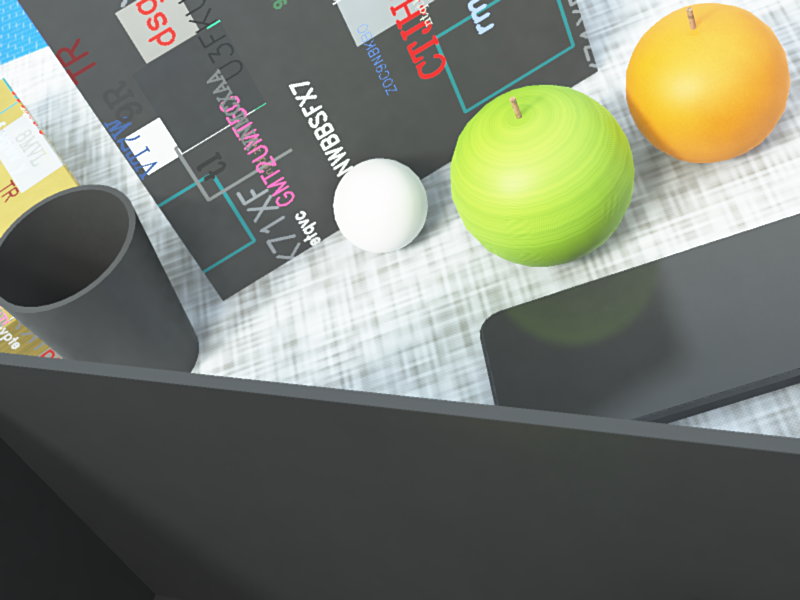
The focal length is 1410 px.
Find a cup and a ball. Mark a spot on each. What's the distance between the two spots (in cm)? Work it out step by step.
Cup: at (112, 305), depth ≈ 58.8 cm
Ball: at (380, 205), depth ≈ 62.1 cm
Gap in the image plane ≈ 12.0 cm
Depth gap = 62.1 - 58.8 = 3.3 cm
Total distance = √(gap in the image plane² + depth gap²) = √(12.0² + 3.3²) = 12.4 cm
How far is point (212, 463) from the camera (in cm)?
44.3
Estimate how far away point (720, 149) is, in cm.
59.1
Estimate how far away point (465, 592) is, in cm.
46.0
